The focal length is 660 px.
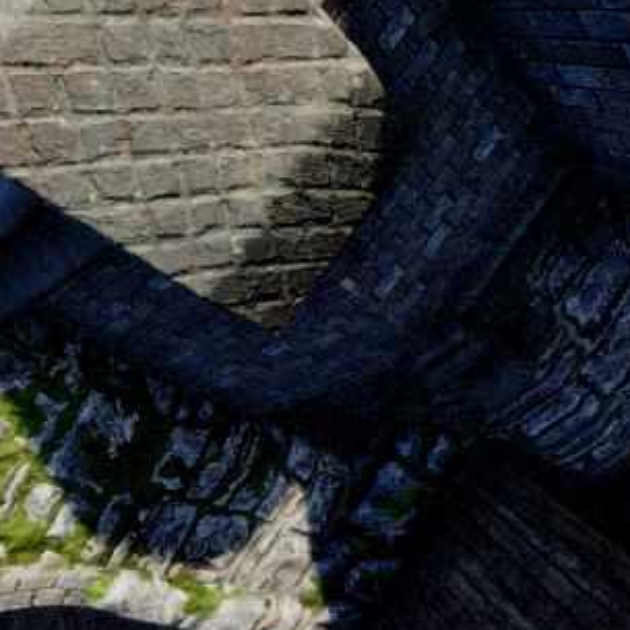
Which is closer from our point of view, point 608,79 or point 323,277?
point 608,79

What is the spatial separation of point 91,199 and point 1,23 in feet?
2.15

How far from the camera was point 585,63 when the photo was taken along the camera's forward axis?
140 inches

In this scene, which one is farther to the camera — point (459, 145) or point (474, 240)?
point (474, 240)

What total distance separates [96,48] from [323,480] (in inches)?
186

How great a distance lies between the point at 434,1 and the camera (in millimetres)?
3852

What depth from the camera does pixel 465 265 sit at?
4603mm

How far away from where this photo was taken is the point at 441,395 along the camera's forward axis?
20.4 ft

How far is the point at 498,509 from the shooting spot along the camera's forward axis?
635 centimetres

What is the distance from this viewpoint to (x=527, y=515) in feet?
20.0

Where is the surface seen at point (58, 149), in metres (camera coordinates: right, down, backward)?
(-0.97, -0.62, -2.81)

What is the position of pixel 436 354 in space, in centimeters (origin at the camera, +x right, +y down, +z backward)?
(88, 29, -460)

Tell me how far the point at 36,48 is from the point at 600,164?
3353 mm

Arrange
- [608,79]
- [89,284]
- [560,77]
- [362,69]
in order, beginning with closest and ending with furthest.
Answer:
[362,69] → [608,79] → [560,77] → [89,284]

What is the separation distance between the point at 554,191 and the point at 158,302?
9.34ft

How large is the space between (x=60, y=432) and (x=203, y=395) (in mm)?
1109

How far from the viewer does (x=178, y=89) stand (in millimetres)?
2926

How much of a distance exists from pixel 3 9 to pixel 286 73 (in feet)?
3.52

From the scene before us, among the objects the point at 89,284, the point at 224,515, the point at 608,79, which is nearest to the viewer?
the point at 608,79

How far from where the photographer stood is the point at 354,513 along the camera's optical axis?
21.8 ft

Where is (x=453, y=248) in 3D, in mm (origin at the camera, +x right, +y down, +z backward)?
(965, -432, -4502)

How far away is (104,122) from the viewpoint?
2.85 meters
